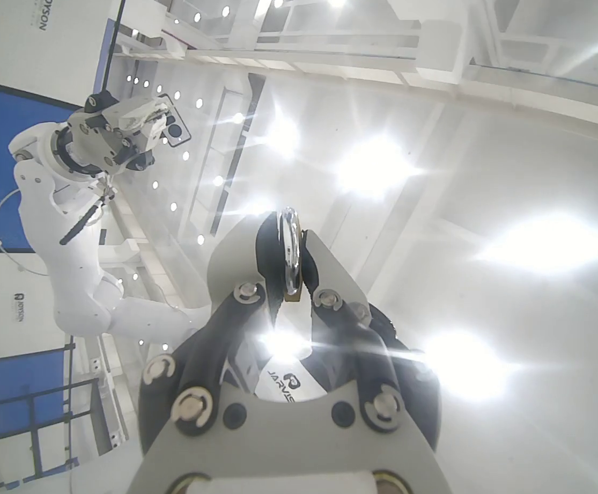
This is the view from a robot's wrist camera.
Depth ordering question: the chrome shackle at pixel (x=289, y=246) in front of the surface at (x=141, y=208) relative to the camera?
Yes
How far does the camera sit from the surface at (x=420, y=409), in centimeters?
Approximately 6.7cm
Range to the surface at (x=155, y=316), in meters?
Approximately 0.568m
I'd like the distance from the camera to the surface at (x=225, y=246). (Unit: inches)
Approximately 4.2in
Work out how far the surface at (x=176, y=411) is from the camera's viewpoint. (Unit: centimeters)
Approximately 6.2cm
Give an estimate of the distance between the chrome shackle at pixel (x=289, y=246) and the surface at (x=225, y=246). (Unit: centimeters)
Approximately 2.7cm
